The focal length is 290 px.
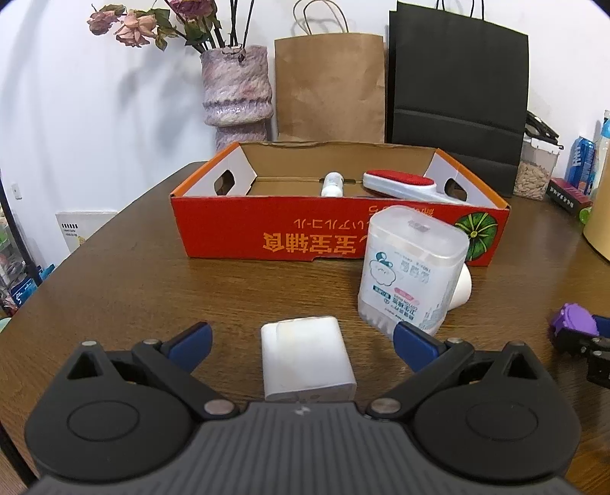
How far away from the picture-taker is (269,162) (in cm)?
44.3

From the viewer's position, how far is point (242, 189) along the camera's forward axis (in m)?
0.40

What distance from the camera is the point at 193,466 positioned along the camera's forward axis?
3.8cm

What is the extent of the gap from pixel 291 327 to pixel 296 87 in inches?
18.10

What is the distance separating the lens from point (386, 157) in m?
0.42

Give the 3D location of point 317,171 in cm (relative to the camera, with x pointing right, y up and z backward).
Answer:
(2.2, 13.4, -44.7)

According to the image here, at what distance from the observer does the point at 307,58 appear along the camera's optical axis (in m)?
0.43

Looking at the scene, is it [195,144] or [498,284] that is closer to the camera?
[498,284]

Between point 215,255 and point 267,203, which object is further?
point 215,255

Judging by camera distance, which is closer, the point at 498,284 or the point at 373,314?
the point at 373,314

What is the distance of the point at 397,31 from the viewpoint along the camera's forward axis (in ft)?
1.10

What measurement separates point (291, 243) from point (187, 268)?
0.11 m

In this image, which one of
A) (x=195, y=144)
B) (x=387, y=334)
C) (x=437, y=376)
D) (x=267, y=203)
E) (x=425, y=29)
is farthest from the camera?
(x=195, y=144)

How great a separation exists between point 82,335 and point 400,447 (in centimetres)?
26.4

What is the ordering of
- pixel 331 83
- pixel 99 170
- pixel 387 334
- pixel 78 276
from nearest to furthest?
pixel 387 334, pixel 78 276, pixel 331 83, pixel 99 170

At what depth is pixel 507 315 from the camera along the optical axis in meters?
0.20

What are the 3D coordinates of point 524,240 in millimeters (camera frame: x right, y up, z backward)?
(305, 19, -307)

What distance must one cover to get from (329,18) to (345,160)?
12.31 inches

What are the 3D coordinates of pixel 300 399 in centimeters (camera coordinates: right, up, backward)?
(-0.2, -7.8, -13.9)

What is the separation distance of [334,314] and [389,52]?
483 millimetres

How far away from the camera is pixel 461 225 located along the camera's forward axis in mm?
233

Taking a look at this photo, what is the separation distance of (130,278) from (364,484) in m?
0.29

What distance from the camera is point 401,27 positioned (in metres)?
0.33
